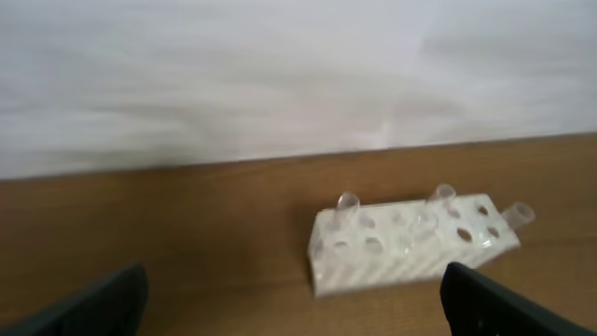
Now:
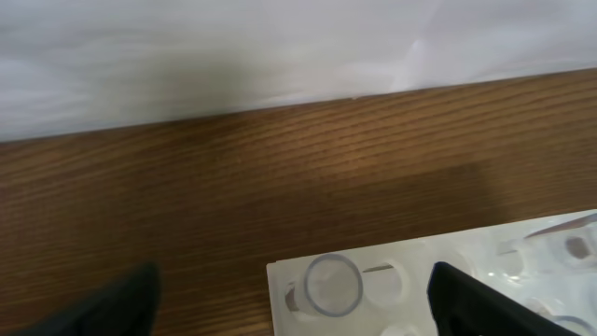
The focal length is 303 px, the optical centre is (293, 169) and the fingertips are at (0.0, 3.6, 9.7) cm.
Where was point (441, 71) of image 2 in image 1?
[403, 137]
